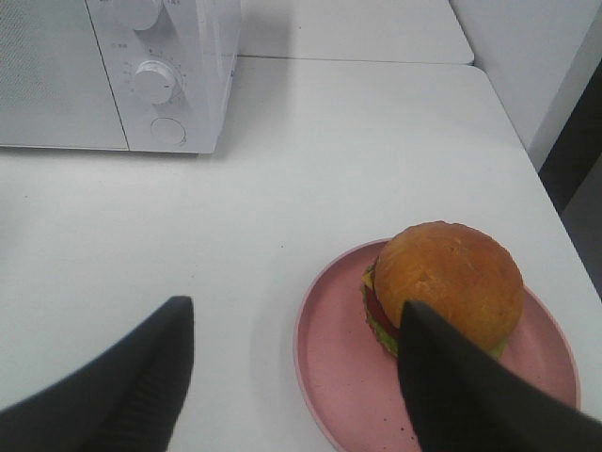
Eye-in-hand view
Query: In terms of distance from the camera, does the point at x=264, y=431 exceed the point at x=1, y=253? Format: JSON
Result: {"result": false}
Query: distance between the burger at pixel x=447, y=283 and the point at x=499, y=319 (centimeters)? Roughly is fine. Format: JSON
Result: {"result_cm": 4}
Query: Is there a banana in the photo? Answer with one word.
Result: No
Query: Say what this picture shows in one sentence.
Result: A gripper's dark fingers are in front of a white surface holding a burger on a pink plate, with a grey object with knobs behind.
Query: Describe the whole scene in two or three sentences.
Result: A burger sits on a round pink plate on a white surface, towards the right of the view. At the top left is part of a grey object with round knobs on its front. Two dark, blurry gripper fingers reach in from the bottom edge.
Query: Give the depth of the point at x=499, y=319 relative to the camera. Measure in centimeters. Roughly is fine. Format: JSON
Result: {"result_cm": 28}
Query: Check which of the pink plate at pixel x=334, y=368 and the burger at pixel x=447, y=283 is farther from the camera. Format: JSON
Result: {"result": "pink plate"}
